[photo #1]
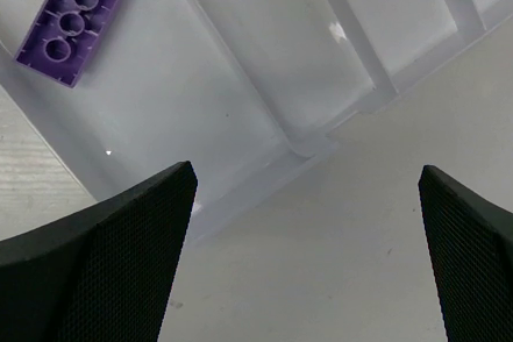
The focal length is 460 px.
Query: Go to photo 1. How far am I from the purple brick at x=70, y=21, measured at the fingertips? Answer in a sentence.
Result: The distance from the fingertips to the purple brick at x=70, y=21 is 0.180 metres.
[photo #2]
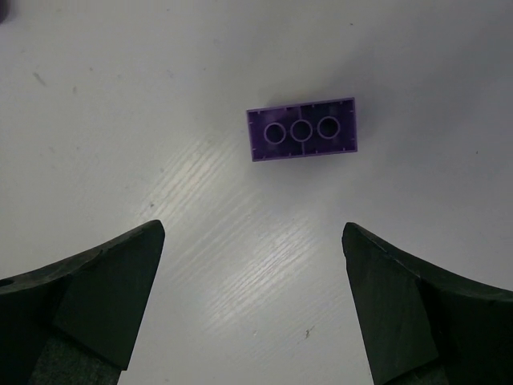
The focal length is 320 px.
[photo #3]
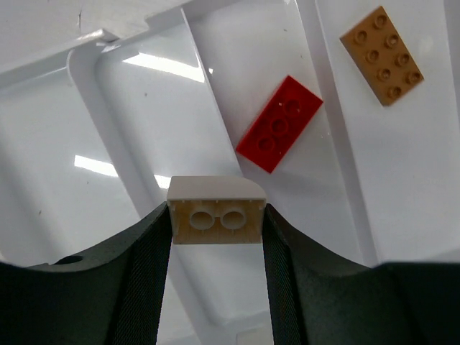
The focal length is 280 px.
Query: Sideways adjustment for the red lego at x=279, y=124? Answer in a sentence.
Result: With respect to the gripper tips, the lateral displacement of the red lego at x=279, y=124 is 0.041 metres right.
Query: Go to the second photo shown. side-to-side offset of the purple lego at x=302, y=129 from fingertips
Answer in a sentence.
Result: For the fingers to line up with the purple lego at x=302, y=129, the hand should shift 0.029 metres right.
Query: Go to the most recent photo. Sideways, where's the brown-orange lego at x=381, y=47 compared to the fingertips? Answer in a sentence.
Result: The left-right offset of the brown-orange lego at x=381, y=47 with respect to the end effector is 0.113 metres right.
